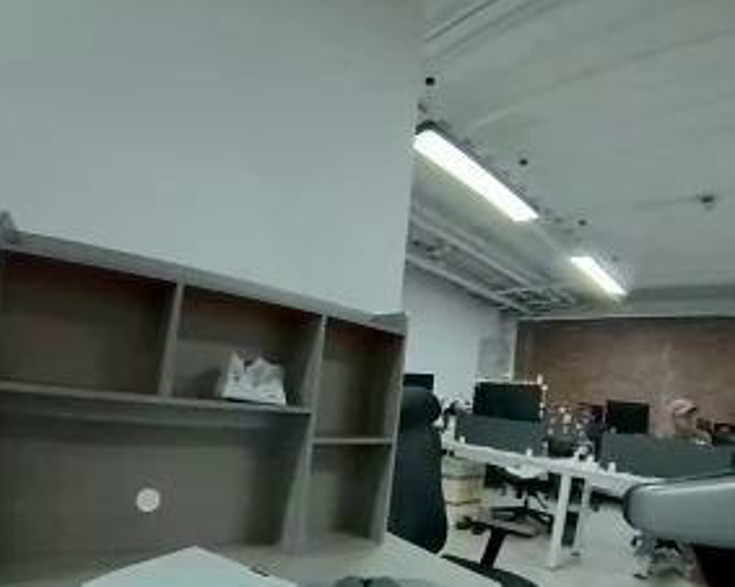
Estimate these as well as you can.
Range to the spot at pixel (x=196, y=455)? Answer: ~0.74 m
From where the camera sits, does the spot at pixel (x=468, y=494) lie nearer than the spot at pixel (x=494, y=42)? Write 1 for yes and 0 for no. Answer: 0
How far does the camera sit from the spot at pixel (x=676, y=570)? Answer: ~2.12 m
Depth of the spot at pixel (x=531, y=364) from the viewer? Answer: ~5.38 m
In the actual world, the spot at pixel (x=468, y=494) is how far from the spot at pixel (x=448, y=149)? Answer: ~2.71 m
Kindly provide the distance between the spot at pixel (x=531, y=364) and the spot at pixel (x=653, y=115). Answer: ~3.90 m
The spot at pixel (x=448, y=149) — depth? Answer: ~2.16 m
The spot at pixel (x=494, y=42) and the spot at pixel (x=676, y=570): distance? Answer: ~3.82 m
